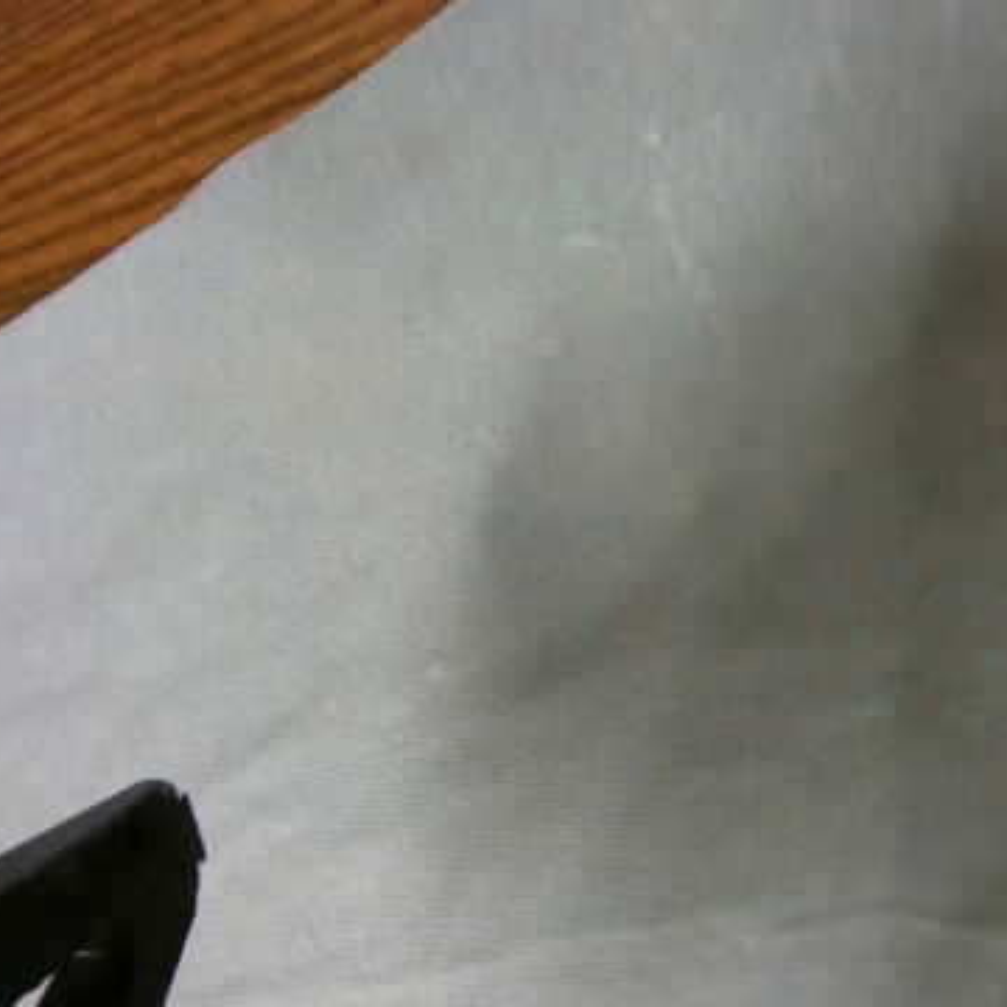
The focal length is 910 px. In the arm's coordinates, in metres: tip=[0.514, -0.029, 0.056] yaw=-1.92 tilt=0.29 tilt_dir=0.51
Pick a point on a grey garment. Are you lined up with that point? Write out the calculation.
Grey garment: pixel (678, 479)
Where the gripper would land: (698, 628)
Offset right in the image ≈ -0.004 m
Offset up in the image ≈ 0.025 m
Image right, in the arm's axes = (cos(yaw), sin(yaw)) = (cos(-1.92), sin(-1.92)) = (-0.342, -0.940)
Image up, in the arm's axes = (-sin(yaw), cos(yaw)) = (0.940, -0.342)
Move = offset right · image right + offset up · image up = -0.004 · (-0.342, -0.940) + 0.025 · (0.940, -0.342) = (0.025, -0.005) m
Goal = tip + move = (0.514, -0.029) + (0.025, -0.005) = (0.539, -0.034) m
Length of the move = √(0.025² + (-0.005)²) = 0.025 m
Lined up (within 0.02 m)? 0.025 ≥ 0.02, so no
